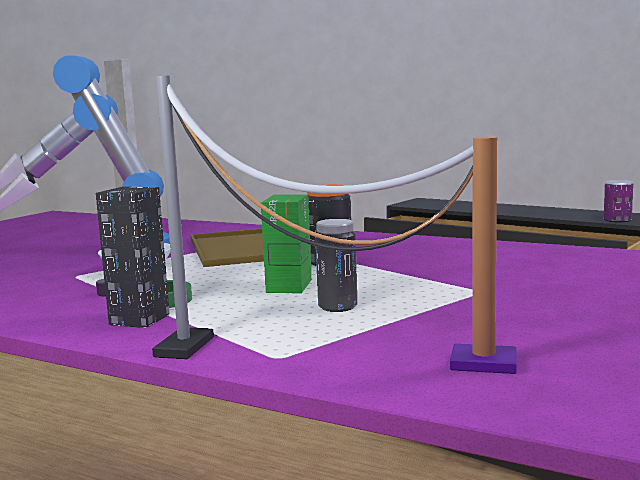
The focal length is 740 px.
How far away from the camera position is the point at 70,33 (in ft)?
12.68

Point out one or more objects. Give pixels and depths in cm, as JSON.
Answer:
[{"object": "tray", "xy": [229, 247], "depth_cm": 165.8}, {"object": "jar", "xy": [336, 267], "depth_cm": 113.6}]

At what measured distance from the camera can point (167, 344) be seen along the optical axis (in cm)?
99.5

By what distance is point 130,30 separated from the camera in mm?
3891

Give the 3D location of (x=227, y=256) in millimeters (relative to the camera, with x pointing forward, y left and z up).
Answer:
(1567, 196, -35)

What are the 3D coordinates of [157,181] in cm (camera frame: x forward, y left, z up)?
(162.4, 35.6, 12.8)

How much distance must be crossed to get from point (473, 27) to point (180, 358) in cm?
352.0

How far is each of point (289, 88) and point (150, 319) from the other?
10.046 ft

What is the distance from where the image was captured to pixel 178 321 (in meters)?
1.01

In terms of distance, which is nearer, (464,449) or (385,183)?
(464,449)

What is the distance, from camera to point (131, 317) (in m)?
1.12

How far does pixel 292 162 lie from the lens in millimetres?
4115

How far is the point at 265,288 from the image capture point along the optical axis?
128.0 centimetres

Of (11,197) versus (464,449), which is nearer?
(464,449)

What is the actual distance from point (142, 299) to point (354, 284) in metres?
0.32

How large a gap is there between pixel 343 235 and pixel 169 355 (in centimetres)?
32.1

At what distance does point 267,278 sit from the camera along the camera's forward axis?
1.28m

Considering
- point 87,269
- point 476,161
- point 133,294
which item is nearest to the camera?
point 476,161
